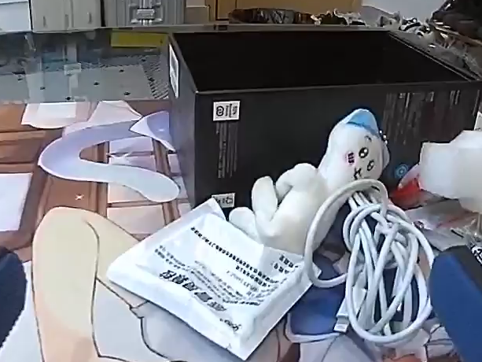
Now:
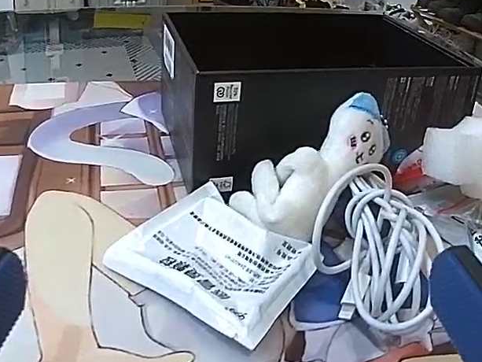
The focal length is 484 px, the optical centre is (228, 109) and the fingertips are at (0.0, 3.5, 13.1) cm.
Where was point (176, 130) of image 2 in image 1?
[182, 148]
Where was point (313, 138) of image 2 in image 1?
[313, 154]
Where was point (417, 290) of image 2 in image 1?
[408, 303]
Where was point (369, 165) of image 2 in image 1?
[366, 181]
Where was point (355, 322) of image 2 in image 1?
[349, 334]
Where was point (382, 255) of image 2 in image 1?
[375, 269]
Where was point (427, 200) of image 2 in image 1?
[427, 214]
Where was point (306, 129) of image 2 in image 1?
[311, 145]
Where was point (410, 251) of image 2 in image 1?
[402, 265]
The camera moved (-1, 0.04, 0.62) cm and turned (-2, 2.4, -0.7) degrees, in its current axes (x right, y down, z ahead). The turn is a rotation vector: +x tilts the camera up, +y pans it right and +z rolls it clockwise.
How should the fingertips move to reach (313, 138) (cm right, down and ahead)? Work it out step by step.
In image 1: (313, 154)
Lens distortion: small
Corrected for the turn = (313, 154) rotated by (2, -2.4, 0.7) degrees = (292, 138)
Parallax in x = 292 - 313 = -21 px
Pixels from centre = 292 - 228 = 64 px
Depth = (focal length * move right - pixels from centre * move ahead) / parallax = (484 * (-1) - 64 * 0.62) / (-21) = (-484 - 39.68) / (-21) = -523.68 / (-21) = 24.9 cm
Right of the camera = (x - centre x) * depth / focal length = (313 - 228) * 24.9 / 484 = 4.4 cm
Down from the camera = (y - centre y) * depth / focal length = (138 - 109) * 24.9 / 484 = 1.5 cm
From the fingertips = (right, down, depth) - fingertips = (4.4, 1.5, 24.9) - (0.0, 3.5, 13.1) = (4.4, -2.0, 11.8) cm
If I closed now, would that point be between the fingertips? no
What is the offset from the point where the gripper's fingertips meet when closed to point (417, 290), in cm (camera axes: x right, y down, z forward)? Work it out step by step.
In image 1: (408, 303)
Lens distortion: large, but it mostly cancels out here
Corrected for the turn = (408, 303) rotated by (2, -2.4, 0.7) degrees = (381, 283)
Parallax in x = 381 - 417 = -36 px
Pixels from centre = 381 - 228 = 153 px
Depth = (focal length * move right - pixels from centre * move ahead) / parallax = (484 * (-1) - 153 * 0.62) / (-36) = (-484 - 94.86) / (-36) = -578.86 / (-36) = 16.1 cm
Right of the camera: about 7.0 cm
Down from the camera: about 6.7 cm
From the fingertips = (right, down, depth) - fingertips = (7.0, 6.7, 16.1) - (0.0, 3.5, 13.1) = (7.0, 3.2, 3.0) cm
If I closed now, would that point be between the fingertips? no
